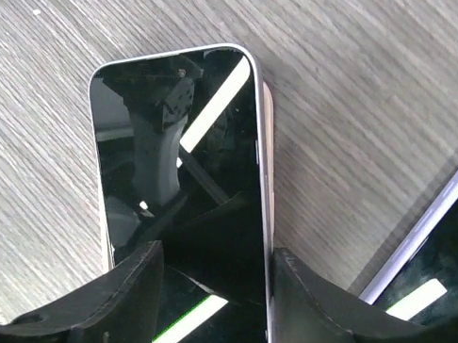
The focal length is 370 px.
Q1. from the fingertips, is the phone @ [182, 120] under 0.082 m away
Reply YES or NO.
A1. YES

